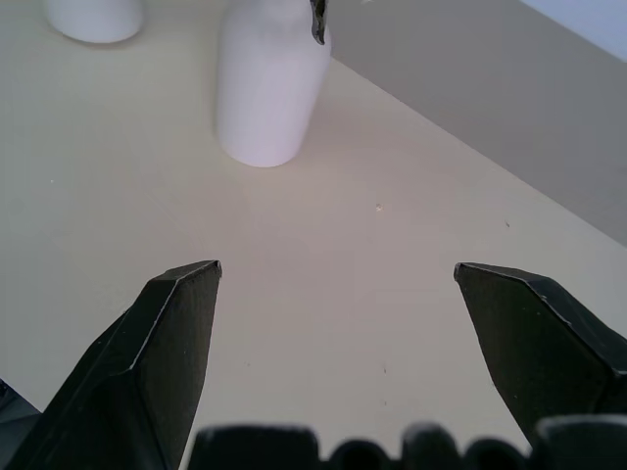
The camera is separated from the spot at (565, 410) by 7 cm.
Measured point to point, the spot at (141, 365) and the spot at (174, 277) are 2 cm apart.
A string stretched from the spot at (180, 242) to the spot at (209, 287) would measure 19 cm.
The camera's distance to the spot at (209, 287) comes out to 10 cm.
Going straight from the spot at (330, 211) to the spot at (565, 410) covers 27 cm.
From the lens, the spot at (141, 365) is about 6 cm away.
Of the spot at (174, 277) and the spot at (330, 211), the one sitting further away is the spot at (330, 211).
